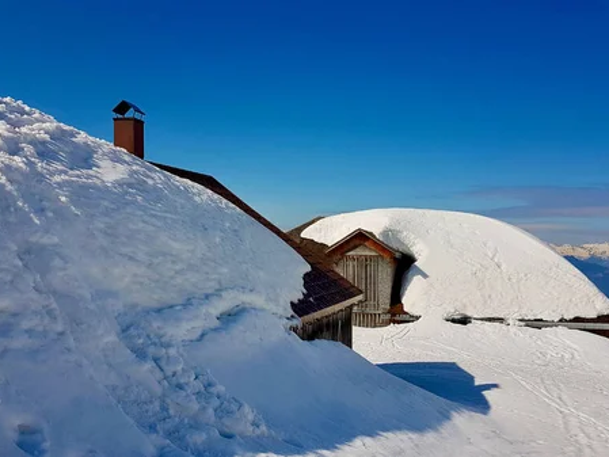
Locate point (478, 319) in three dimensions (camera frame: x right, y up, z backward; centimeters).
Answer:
(674, -353, -2239)

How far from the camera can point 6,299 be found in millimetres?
5045

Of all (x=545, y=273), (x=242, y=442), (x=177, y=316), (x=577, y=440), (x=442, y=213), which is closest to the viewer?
(x=242, y=442)

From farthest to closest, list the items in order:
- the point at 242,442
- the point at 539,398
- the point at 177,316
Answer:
the point at 539,398, the point at 177,316, the point at 242,442

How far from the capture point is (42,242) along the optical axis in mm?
6024

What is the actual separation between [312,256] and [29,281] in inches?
321

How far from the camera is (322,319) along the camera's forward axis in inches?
422

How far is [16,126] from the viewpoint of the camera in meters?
7.85

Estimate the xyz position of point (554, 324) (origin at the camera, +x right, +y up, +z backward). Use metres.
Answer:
(9.47, -3.66, -21.92)

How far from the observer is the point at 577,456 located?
9.37m

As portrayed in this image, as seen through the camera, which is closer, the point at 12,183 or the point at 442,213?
the point at 12,183

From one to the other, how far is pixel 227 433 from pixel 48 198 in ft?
11.1

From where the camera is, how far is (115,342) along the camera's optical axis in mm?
5780

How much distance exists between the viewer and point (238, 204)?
47.1ft

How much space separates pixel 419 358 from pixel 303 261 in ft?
23.6

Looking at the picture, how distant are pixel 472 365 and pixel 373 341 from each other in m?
4.38

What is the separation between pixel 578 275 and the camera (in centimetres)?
2434

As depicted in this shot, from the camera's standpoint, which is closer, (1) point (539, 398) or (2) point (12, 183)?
(2) point (12, 183)

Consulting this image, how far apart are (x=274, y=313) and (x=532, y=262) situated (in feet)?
63.2

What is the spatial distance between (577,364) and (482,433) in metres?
10.1

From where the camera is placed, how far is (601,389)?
48.2 ft

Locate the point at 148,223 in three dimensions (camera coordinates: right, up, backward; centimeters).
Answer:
(-215, 7, -787)

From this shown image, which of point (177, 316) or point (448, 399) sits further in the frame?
point (448, 399)
